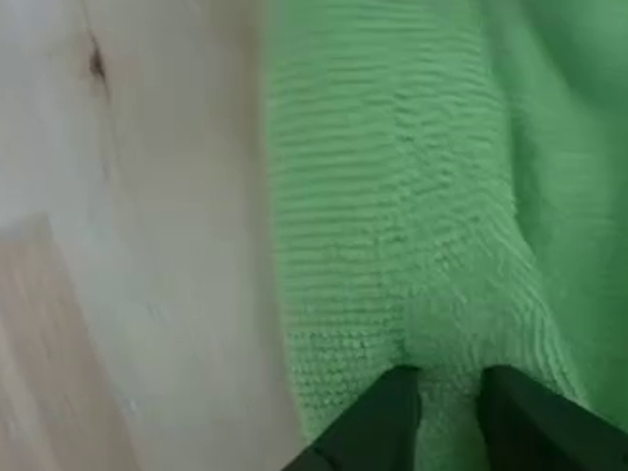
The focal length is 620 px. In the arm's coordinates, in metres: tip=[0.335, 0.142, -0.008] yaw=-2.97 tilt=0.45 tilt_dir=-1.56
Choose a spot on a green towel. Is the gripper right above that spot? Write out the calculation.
Green towel: at (443, 341)
Going straight down, the gripper lands at: (451, 387)
Error right in the image ~ -0.002 m
Error up in the image ~ 0.007 m
Image right, in the arm's axes = (cos(yaw), sin(yaw)) = (cos(-2.97), sin(-2.97)) = (-0.985, -0.171)
Image up, in the arm's axes = (-sin(yaw), cos(yaw)) = (0.171, -0.985)
Move = error right * image right + error up * image up = -0.002 * (-0.985, -0.171) + 0.007 * (0.171, -0.985) = (0.003, -0.007) m
New position = tip + move = (0.335, 0.142) + (0.003, -0.007) = (0.338, 0.135) m
Length of the move = sqrt(0.003**2 + (-0.007)**2) = 0.008 m
Lined up (within 0.02 m)? 0.008 < 0.02, so yes
